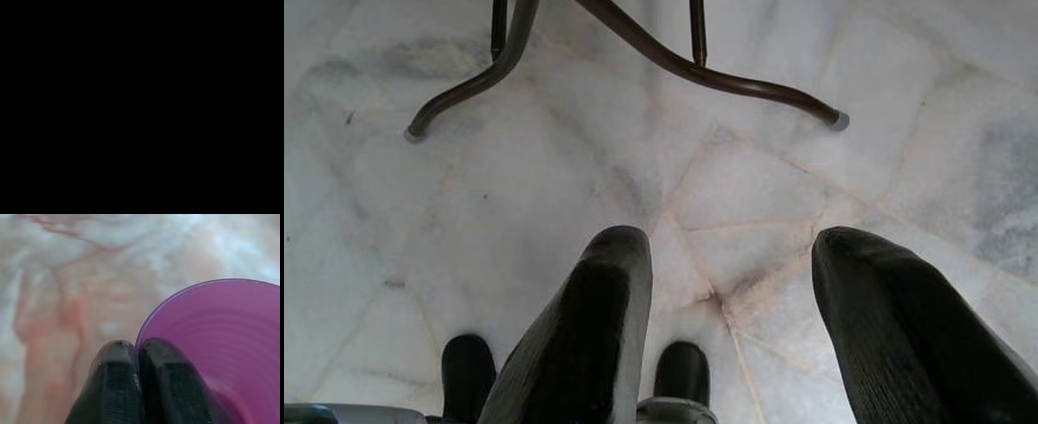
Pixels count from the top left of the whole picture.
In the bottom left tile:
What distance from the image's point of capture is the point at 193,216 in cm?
25.0

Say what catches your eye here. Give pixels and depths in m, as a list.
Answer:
- translucent purple plastic cup (267, 376): 0.133 m

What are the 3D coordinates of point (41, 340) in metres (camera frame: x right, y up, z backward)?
(-0.065, -0.014, -0.207)

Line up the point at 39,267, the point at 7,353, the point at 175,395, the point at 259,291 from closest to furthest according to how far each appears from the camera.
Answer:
the point at 175,395 → the point at 259,291 → the point at 7,353 → the point at 39,267

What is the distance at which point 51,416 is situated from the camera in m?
0.179

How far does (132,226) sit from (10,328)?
12.1cm

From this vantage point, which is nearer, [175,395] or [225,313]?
[175,395]

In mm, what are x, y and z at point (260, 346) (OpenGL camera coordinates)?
(48, -11, -131)

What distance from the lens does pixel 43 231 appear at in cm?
26.2

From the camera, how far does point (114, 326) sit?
20.6 centimetres

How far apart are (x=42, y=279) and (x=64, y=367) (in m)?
0.076

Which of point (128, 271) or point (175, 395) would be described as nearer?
point (175, 395)

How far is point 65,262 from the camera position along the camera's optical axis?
0.241 meters

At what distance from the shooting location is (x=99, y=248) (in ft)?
0.802

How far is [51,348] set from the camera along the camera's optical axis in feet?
0.666

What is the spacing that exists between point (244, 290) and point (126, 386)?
0.076 m

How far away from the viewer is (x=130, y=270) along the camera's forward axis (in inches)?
9.03
